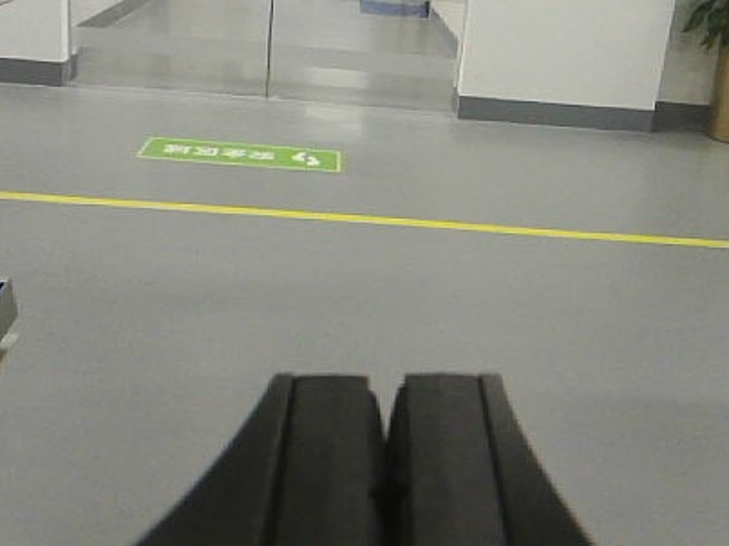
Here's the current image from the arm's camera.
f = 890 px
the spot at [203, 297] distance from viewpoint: 225 centimeters
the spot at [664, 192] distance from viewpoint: 336 centimeters
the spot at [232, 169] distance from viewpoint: 322 centimeters
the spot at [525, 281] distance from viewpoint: 250 centimeters
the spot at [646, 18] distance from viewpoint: 410 centimeters
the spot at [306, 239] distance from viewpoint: 265 centimeters
